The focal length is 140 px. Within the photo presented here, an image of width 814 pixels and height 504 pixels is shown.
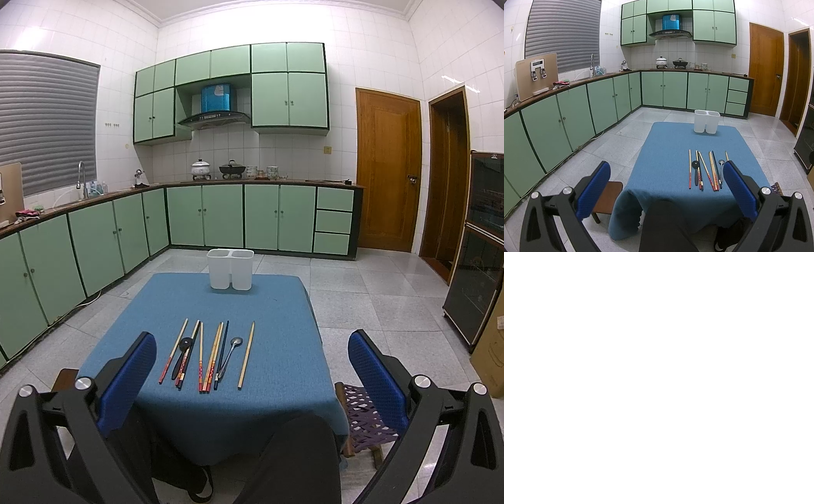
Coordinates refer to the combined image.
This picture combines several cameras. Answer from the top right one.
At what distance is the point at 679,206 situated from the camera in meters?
0.42

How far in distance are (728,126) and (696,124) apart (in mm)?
275

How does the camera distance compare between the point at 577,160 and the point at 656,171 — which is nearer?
the point at 656,171

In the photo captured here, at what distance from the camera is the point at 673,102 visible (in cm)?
258.7

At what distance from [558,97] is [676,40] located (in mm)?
2519

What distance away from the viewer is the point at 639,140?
169.8 centimetres

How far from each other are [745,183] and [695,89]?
2.43m

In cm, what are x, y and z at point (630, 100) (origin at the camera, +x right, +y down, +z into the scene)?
(-51.7, -45.2, 239.0)

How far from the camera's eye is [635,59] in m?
3.00

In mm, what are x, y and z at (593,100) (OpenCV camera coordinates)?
(-829, -315, 1562)

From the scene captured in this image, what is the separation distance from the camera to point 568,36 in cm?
134.5

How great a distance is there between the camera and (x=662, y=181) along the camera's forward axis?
482mm

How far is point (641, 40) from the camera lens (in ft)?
7.70

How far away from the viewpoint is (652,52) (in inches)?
110.06

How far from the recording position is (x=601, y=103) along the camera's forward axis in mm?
1696

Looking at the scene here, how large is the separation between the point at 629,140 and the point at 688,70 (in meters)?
1.56

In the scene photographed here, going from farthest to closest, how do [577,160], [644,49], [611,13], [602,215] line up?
[644,49] > [611,13] > [577,160] > [602,215]

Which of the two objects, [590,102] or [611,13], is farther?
[611,13]

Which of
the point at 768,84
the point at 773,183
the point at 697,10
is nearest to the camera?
the point at 773,183

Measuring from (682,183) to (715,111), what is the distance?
216.3 centimetres

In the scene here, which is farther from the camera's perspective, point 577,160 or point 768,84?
point 768,84

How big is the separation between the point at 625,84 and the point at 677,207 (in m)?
2.10

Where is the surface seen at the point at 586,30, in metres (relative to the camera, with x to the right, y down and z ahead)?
(-1.228, -1.557, 1.599)
